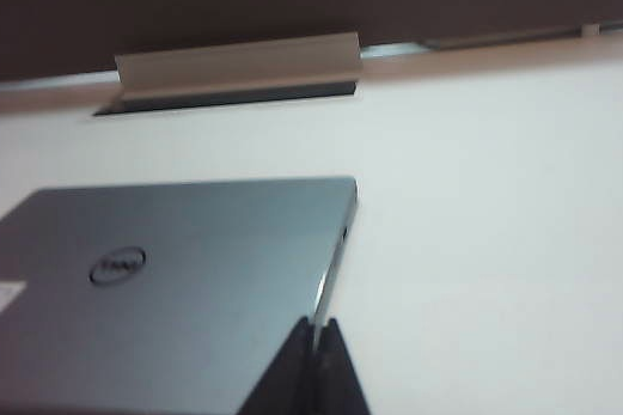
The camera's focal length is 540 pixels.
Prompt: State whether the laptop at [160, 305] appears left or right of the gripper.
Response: Looks like left.

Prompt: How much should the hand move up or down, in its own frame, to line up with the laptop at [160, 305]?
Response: Move the gripper 21.0 cm down.

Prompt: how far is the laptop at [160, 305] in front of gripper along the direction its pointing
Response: 18.4 cm more.

